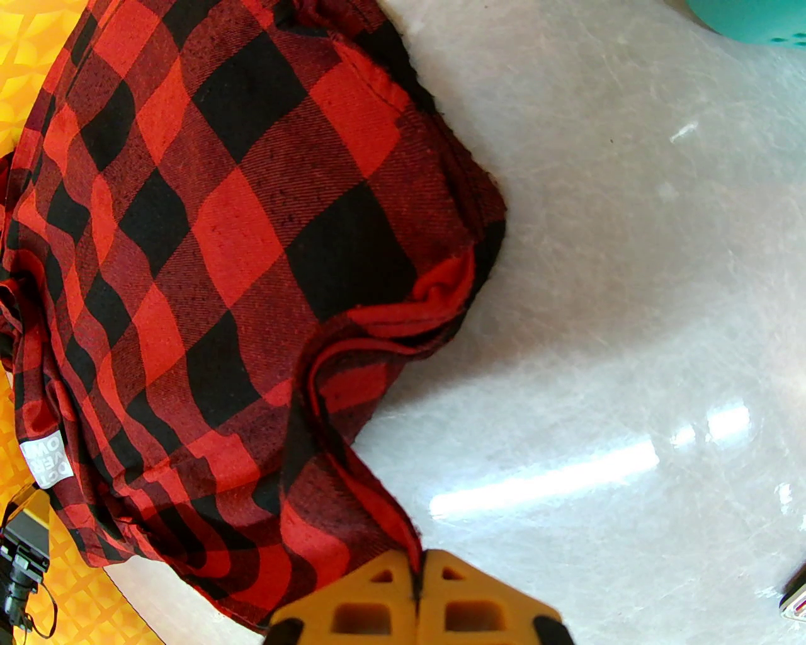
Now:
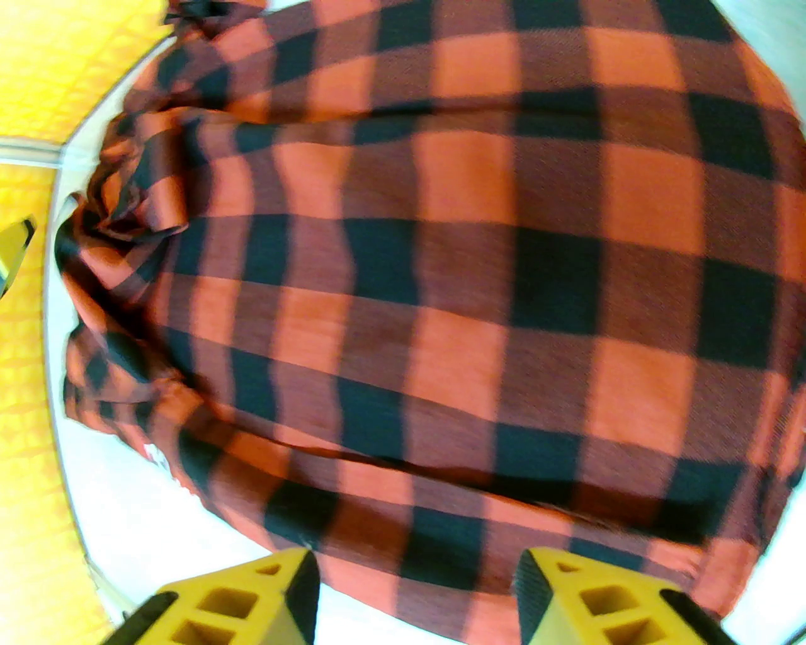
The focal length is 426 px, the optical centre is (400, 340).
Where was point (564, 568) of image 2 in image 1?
on the gripper
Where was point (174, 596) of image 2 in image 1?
on the gripper
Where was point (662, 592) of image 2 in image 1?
on the gripper
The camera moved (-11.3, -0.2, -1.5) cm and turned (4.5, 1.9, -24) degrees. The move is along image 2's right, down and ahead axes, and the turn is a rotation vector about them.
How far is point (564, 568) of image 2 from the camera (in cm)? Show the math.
Same point in image 1: it moves with the camera, so can't triangulate
Estimated depth ≈ 7.4 cm
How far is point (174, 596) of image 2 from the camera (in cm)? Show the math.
Same point in image 1: it moves with the camera, so can't triangulate
Estimated depth ≈ 5.8 cm
